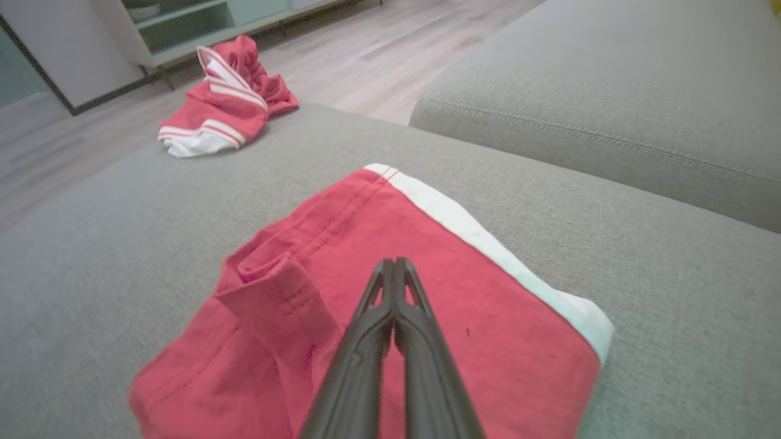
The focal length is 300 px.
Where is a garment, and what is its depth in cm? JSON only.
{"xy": [240, 95], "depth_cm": 35.9}
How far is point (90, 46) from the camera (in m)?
1.52
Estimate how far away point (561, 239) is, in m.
0.20
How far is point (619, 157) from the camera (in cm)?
36.2
